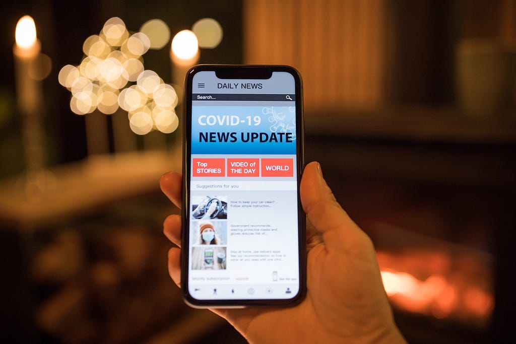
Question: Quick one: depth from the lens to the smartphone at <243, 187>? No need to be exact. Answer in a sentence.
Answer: The camera's distance to the smartphone at <243, 187> comes out to 34cm.

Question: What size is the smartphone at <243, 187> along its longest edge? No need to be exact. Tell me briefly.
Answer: Taking its longest dimension, the smartphone at <243, 187> measures about 14cm.

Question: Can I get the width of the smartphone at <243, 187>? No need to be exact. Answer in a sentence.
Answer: A grasp on the smartphone at <243, 187> requires a jaw opening of about 7cm.

